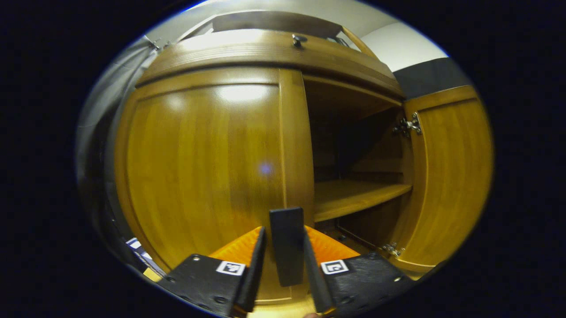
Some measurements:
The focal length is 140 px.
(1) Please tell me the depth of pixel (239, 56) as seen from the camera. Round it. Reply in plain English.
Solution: 13 centimetres.
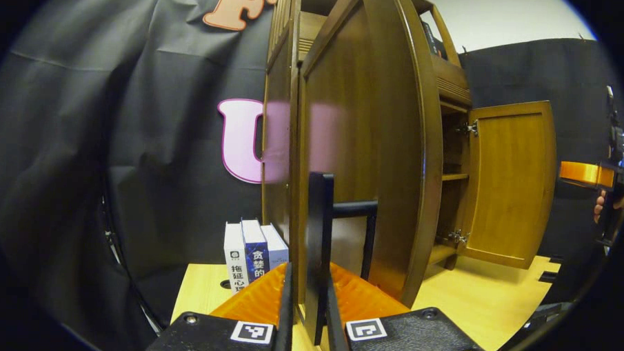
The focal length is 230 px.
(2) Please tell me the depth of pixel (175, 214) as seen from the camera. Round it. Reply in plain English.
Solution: 16 centimetres.
